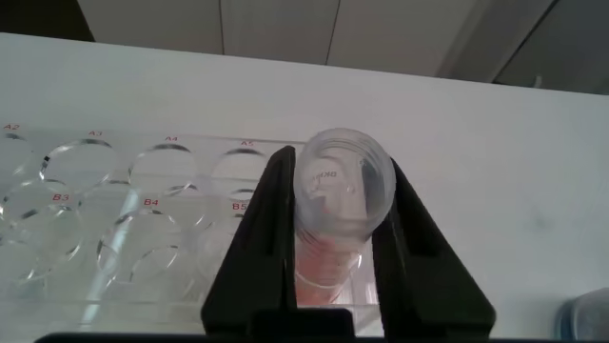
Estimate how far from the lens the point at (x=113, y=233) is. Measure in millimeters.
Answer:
126 millimeters.
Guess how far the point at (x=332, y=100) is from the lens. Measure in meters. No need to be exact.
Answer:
0.28 meters.
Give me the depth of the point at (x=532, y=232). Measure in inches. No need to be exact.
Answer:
9 inches.
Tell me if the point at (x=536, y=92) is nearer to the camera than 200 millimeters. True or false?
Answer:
False.
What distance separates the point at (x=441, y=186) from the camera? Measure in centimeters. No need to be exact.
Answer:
24 centimeters.
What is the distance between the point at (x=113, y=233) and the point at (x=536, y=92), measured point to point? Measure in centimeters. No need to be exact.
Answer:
40 centimeters.
